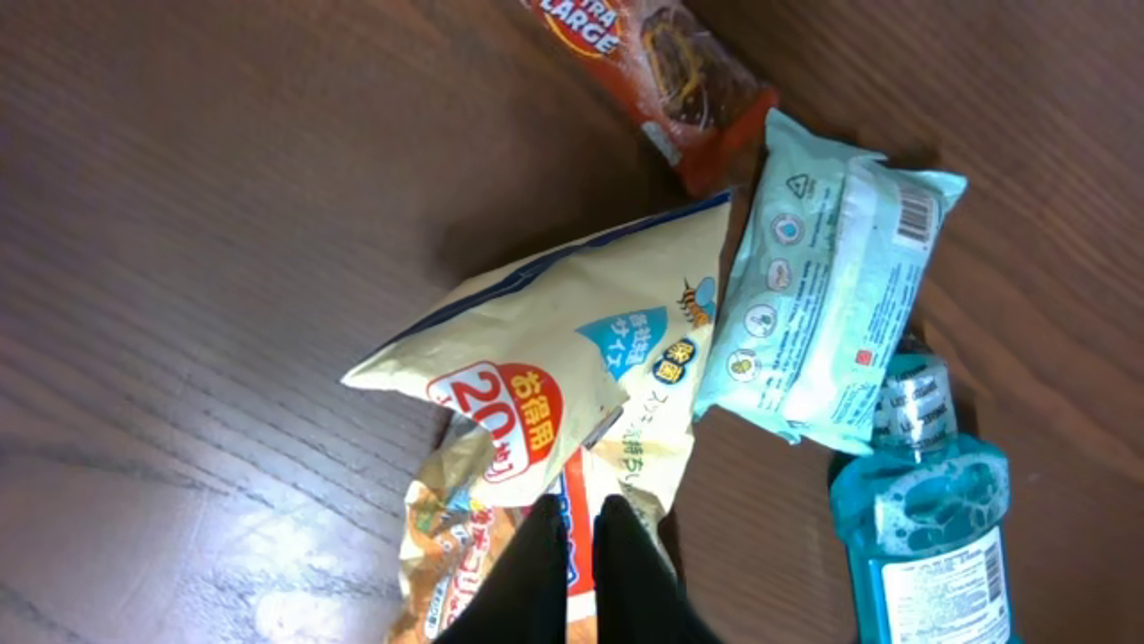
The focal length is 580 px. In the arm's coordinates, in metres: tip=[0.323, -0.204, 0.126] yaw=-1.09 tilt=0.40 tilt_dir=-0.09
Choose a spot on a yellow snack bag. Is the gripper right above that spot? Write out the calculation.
Yellow snack bag: pixel (538, 360)
Spot straight below the gripper: (523, 426)
Offset right in the picture ~ 0.005 m
Offset up in the picture ~ 0.016 m
Picture right, in the arm's axes = (cos(yaw), sin(yaw)) = (cos(-1.09), sin(-1.09)) = (0.462, -0.887)
Picture up, in the arm's axes = (-sin(yaw), cos(yaw)) = (0.887, 0.462)
Move = offset right * picture right + offset up * picture up = 0.005 * (0.462, -0.887) + 0.016 * (0.887, 0.462) = (0.017, 0.003) m
Target = tip + move = (0.323, -0.204) + (0.017, 0.003) = (0.340, -0.201) m
Length of the move = sqrt(0.017**2 + 0.003**2) = 0.017 m
Lined up (within 0.02 m)? 0.017 < 0.02, so yes
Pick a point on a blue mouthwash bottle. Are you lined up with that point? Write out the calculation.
Blue mouthwash bottle: pixel (921, 539)
Spot straight below the gripper: (523, 426)
Offset right in the picture ~ 0.168 m
Offset up in the picture ~ -0.069 m
Picture right, in the arm's axes = (cos(yaw), sin(yaw)) = (cos(-1.09), sin(-1.09)) = (0.462, -0.887)
Picture up, in the arm's axes = (-sin(yaw), cos(yaw)) = (0.887, 0.462)
Move = offset right * picture right + offset up * picture up = 0.168 * (0.462, -0.887) + (-0.069) * (0.887, 0.462) = (0.016, -0.181) m
Target = tip + move = (0.323, -0.204) + (0.016, -0.181) = (0.339, -0.385) m
Length of the move = sqrt(0.016**2 + (-0.181)**2) = 0.182 m
Lined up (within 0.02 m)? 0.182 >= 0.02, so no
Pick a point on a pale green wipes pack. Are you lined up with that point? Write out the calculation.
Pale green wipes pack: pixel (823, 296)
Spot straight below the gripper: (523, 426)
Offset right in the picture ~ 0.117 m
Offset up in the picture ~ 0.030 m
Picture right, in the arm's axes = (cos(yaw), sin(yaw)) = (cos(-1.09), sin(-1.09)) = (0.462, -0.887)
Picture up, in the arm's axes = (-sin(yaw), cos(yaw)) = (0.887, 0.462)
Move = offset right * picture right + offset up * picture up = 0.117 * (0.462, -0.887) + 0.030 * (0.887, 0.462) = (0.081, -0.090) m
Target = tip + move = (0.323, -0.204) + (0.081, -0.090) = (0.404, -0.294) m
Length of the move = sqrt(0.081**2 + (-0.090)**2) = 0.121 m
Lined up (within 0.02 m)? 0.121 >= 0.02, so no
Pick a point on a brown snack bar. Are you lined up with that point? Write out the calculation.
Brown snack bar: pixel (653, 56)
Spot straight below the gripper: (523, 426)
Offset right in the picture ~ 0.052 m
Offset up in the picture ~ 0.114 m
Picture right, in the arm's axes = (cos(yaw), sin(yaw)) = (cos(-1.09), sin(-1.09)) = (0.462, -0.887)
Picture up, in the arm's axes = (-sin(yaw), cos(yaw)) = (0.887, 0.462)
Move = offset right * picture right + offset up * picture up = 0.052 * (0.462, -0.887) + 0.114 * (0.887, 0.462) = (0.125, 0.007) m
Target = tip + move = (0.323, -0.204) + (0.125, 0.007) = (0.448, -0.197) m
Length of the move = sqrt(0.125**2 + 0.007**2) = 0.125 m
Lined up (within 0.02 m)? 0.125 >= 0.02, so no
